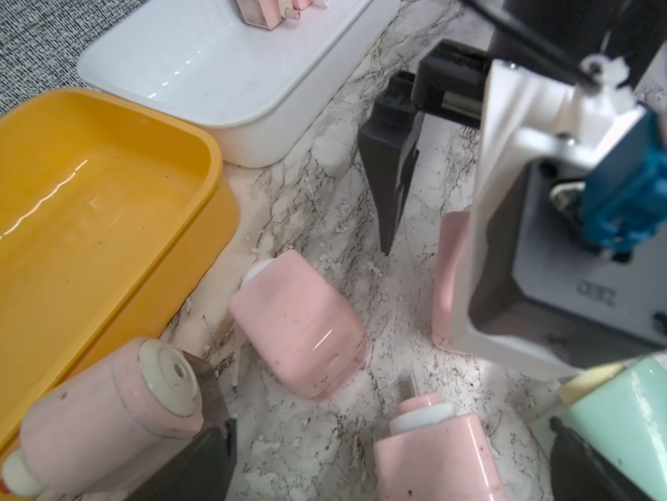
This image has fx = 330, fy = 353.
finger alignment to the pink sharpener at pixel [442, 477]:
0.025m to the right / 0.054m down
jaw tips to the pink sharpener at pixel [442, 477] forward along the approach axis:
0.023m
